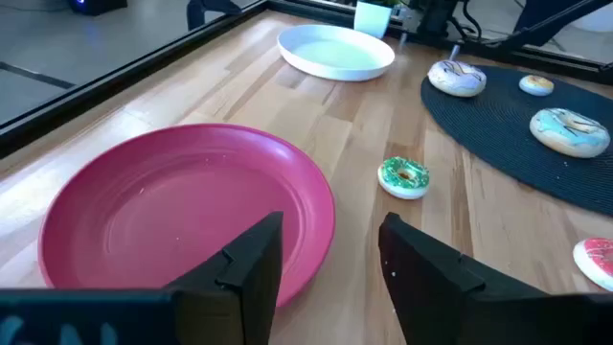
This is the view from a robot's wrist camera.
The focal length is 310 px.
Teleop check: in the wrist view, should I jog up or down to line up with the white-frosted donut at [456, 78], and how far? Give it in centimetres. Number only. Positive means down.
-3.5

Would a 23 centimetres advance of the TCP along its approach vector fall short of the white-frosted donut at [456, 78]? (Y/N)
Y

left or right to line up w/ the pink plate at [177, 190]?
left

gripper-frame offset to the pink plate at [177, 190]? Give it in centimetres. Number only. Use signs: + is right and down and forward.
-12.2, 4.6, 14.6

